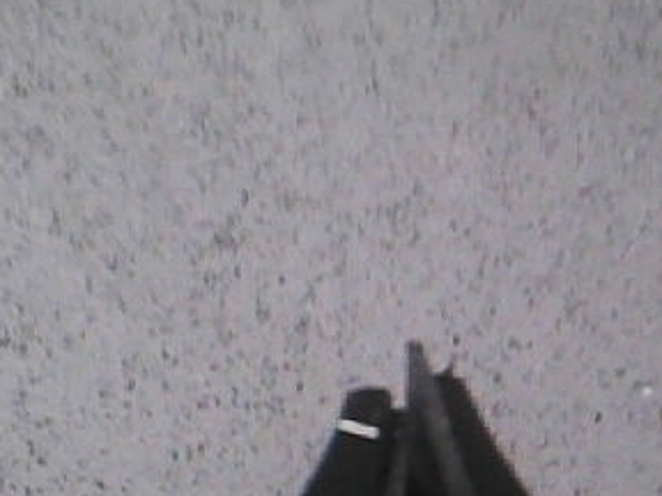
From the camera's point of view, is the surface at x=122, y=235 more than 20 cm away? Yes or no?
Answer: yes
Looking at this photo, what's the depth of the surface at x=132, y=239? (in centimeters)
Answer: The depth is 32.6 cm.
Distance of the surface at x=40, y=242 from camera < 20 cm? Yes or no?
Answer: no
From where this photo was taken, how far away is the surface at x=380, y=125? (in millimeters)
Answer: Close to 341 mm.
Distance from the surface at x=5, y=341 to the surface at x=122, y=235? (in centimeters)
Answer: It comes to 4.2 cm.
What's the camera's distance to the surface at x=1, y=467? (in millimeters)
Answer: Around 295 mm.
